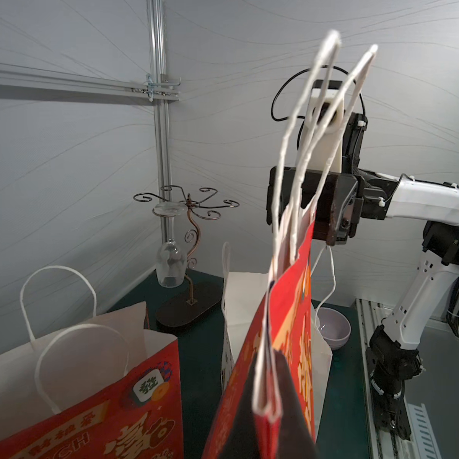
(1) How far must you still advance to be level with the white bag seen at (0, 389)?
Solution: About 11.0 cm.
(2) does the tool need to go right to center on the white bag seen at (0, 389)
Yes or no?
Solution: no
